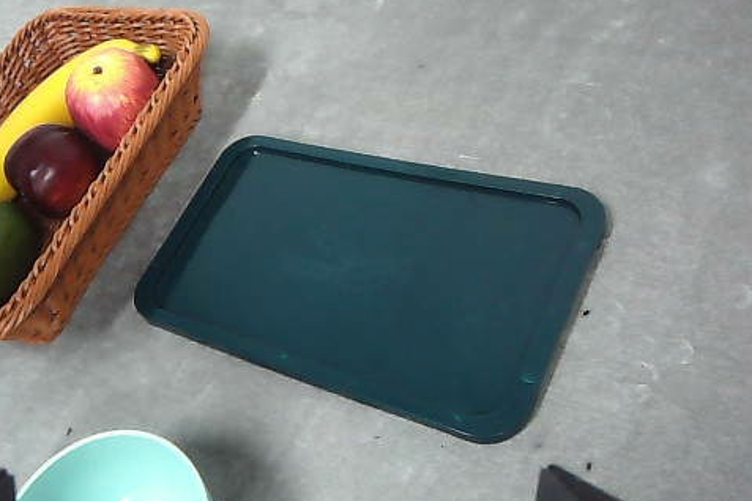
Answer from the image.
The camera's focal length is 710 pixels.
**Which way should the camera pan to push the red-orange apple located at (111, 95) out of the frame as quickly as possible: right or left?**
right

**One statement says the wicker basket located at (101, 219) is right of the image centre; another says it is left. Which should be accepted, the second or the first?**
the second

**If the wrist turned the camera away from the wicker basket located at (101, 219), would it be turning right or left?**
right

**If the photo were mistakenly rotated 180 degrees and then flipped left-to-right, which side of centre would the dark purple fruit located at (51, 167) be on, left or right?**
left

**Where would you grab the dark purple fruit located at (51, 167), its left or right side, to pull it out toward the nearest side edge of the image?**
left

